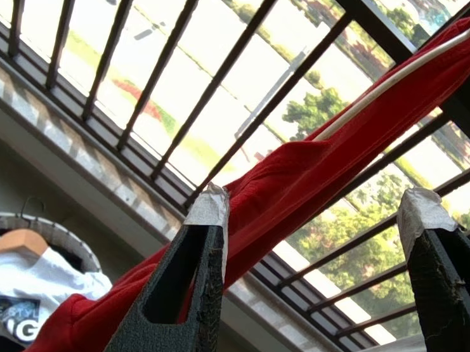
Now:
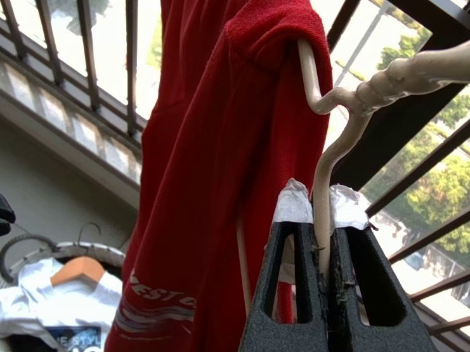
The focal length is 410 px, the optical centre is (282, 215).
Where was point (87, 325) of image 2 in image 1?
[26, 296]
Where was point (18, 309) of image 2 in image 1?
out of view
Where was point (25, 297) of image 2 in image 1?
out of view
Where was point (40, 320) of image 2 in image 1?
out of view
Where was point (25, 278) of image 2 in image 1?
out of view
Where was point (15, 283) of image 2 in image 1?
out of view
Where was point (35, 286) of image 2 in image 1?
out of view
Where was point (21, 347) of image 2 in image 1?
out of view
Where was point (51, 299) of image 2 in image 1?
out of view
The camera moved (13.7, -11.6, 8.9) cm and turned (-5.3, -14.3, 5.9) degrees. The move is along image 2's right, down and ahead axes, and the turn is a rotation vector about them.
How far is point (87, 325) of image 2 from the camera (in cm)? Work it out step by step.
In image 1: (26, 296)
Lens distortion: small
With the camera's turn undone = (26, 296) rotated by (5.3, 14.3, -5.9) degrees = (160, 268)
Shift in x = 160 − 87 = 73 px
Pixels from centre = 160 − 282 = -122 px
Depth = (focal length × move right − pixels from centre × move ahead) / shift = (410 × 13.7 − (-122) × 8.9) / 73 = (5617 − (-1085.8)) / 73 = 6702.8 / 73 = 91.8 cm
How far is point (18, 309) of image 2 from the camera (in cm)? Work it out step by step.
In image 1: out of view, so can't triangulate
Depth by eye ≈ 91.8 cm
